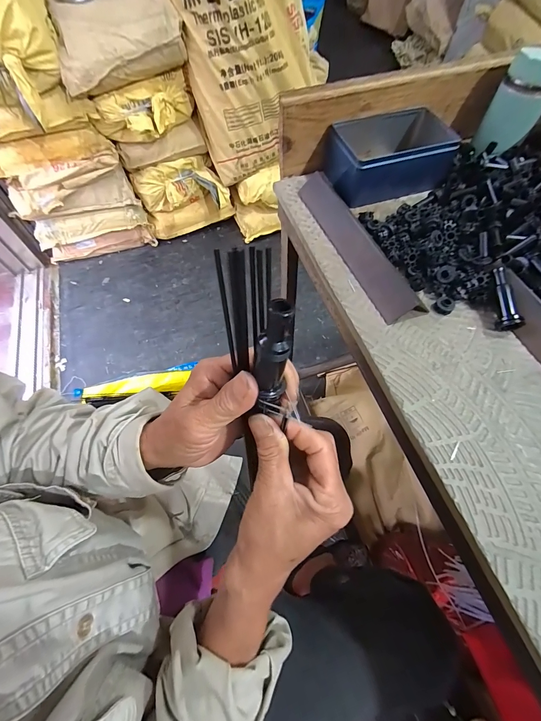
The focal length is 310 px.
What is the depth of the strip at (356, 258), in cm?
37.8
